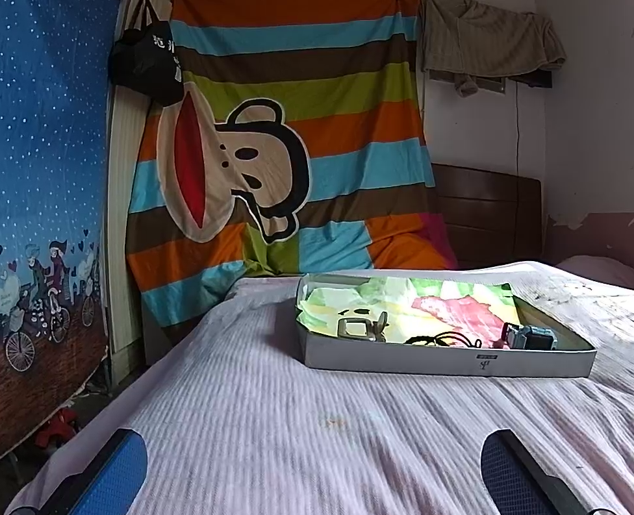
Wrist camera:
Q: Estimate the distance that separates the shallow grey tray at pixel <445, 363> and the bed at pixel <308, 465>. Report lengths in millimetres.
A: 203
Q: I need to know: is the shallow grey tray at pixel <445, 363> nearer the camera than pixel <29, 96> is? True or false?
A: true
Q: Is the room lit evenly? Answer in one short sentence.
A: No, the bed is fairly bright while the lower left corner is dark.
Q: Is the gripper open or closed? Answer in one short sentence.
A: The gripper is open, with its two fingers wide apart.
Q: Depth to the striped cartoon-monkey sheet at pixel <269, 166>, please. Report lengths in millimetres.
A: 1672
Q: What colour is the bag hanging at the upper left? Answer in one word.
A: Black
